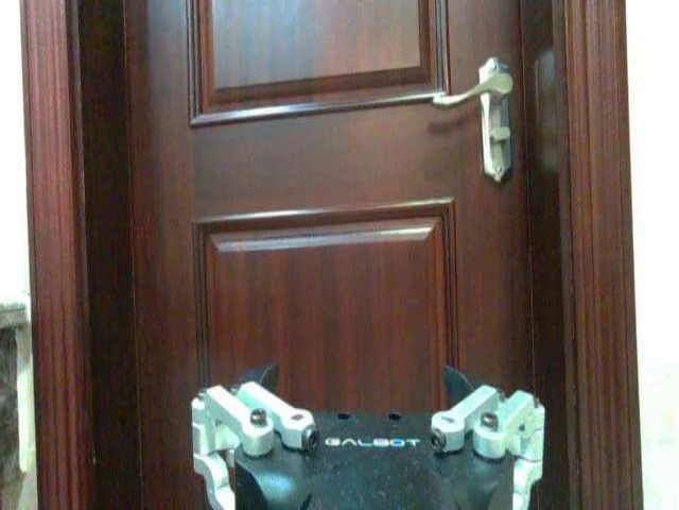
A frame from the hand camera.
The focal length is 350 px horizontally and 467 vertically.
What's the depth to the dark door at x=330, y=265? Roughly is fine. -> About 584 millimeters
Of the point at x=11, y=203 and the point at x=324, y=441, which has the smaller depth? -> The point at x=324, y=441
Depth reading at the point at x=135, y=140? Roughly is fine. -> About 609 millimeters
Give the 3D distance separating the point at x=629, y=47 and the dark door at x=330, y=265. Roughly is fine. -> About 470 millimeters
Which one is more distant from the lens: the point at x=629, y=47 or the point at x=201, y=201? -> The point at x=201, y=201
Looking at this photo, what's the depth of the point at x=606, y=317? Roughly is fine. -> About 434 millimeters
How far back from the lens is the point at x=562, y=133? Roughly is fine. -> About 456 millimeters
